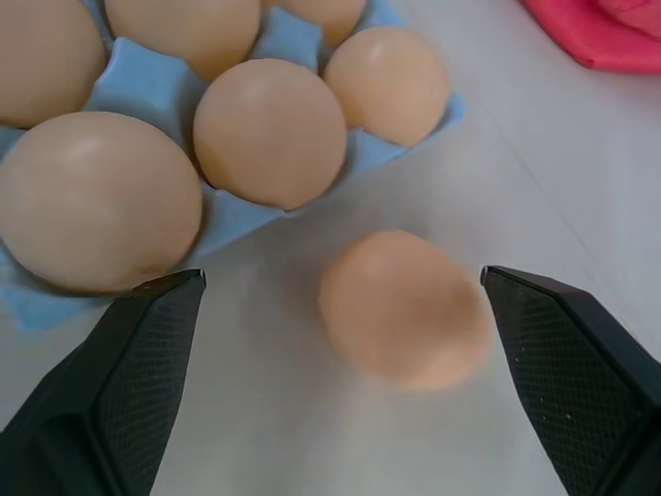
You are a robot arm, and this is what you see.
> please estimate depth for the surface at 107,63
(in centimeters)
~11.0 cm
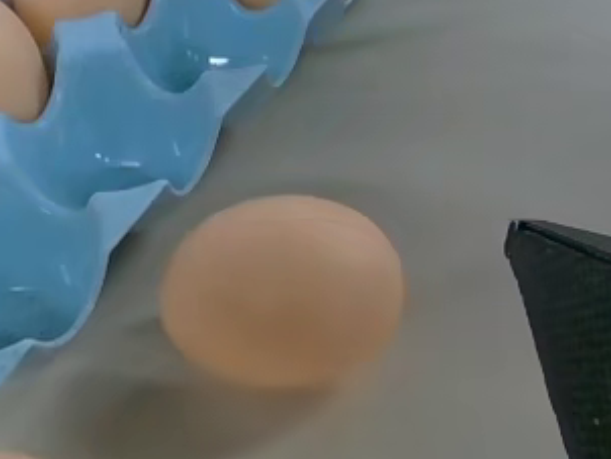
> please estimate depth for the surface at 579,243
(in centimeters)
~9.4 cm
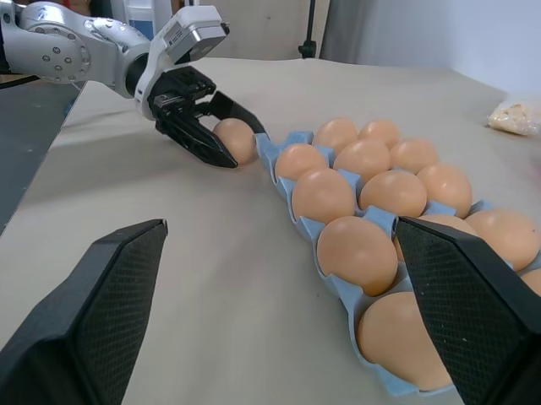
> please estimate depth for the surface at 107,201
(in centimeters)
~27.0 cm
